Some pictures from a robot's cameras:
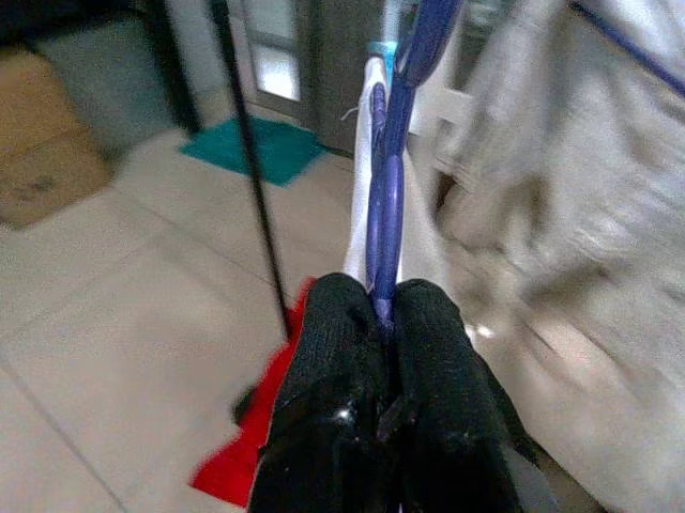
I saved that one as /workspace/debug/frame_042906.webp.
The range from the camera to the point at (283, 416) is 6.2 cm.
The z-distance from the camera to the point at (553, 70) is 39.3 cm.
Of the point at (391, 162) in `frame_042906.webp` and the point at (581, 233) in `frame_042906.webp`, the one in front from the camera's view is the point at (391, 162) in `frame_042906.webp`.
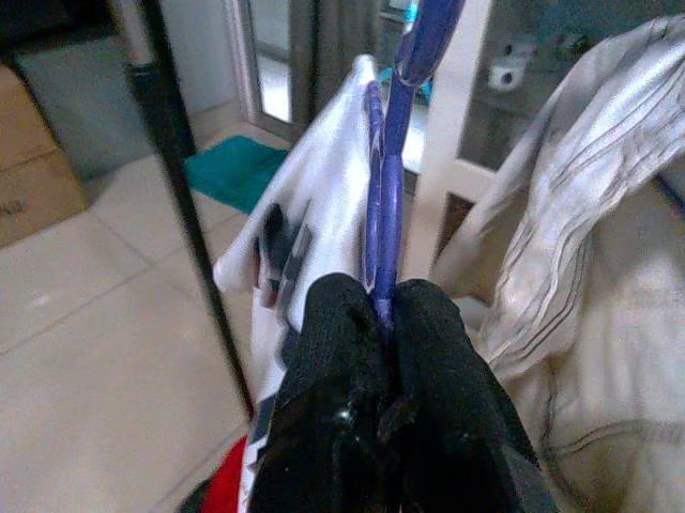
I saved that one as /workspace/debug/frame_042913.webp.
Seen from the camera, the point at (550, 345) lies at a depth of 33.2 cm.
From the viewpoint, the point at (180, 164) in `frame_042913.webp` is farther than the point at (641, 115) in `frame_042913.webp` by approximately 14.7 cm.
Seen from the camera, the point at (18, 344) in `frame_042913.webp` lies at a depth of 93.8 cm.
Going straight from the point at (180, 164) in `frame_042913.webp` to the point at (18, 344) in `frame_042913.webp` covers 83.9 cm.
